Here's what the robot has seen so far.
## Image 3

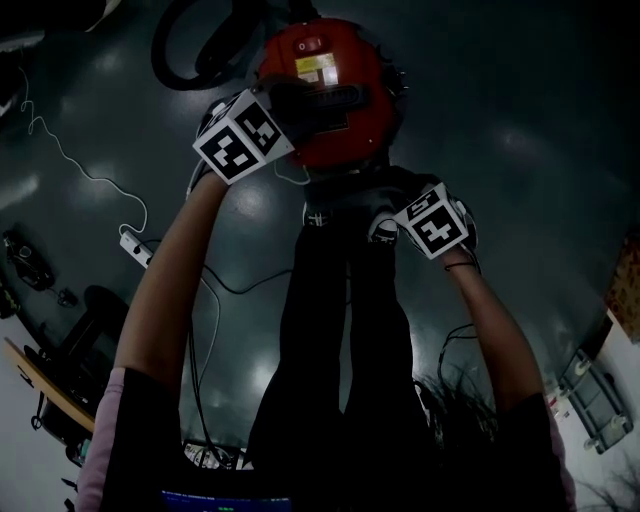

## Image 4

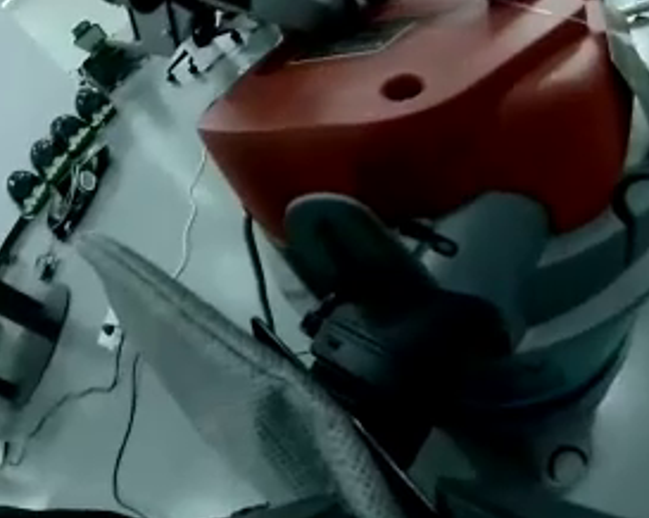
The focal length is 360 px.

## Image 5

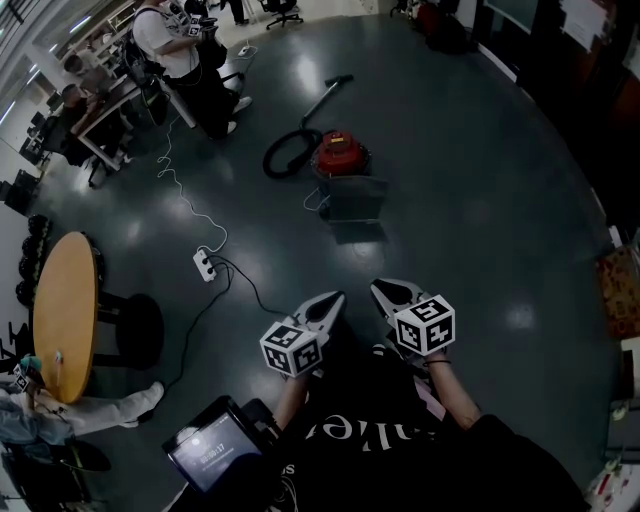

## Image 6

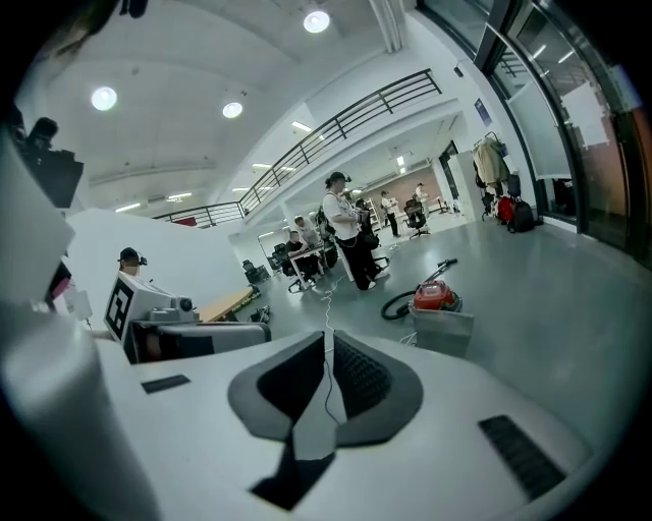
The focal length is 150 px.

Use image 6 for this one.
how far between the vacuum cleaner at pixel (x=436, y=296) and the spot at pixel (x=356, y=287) 163.2 centimeters.
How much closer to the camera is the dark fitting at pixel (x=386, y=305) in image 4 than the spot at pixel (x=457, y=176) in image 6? 291.0 centimeters.
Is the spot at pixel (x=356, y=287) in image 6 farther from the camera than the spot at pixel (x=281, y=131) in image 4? Yes.
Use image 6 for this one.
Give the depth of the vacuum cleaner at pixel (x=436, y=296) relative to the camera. 72.9 centimeters.
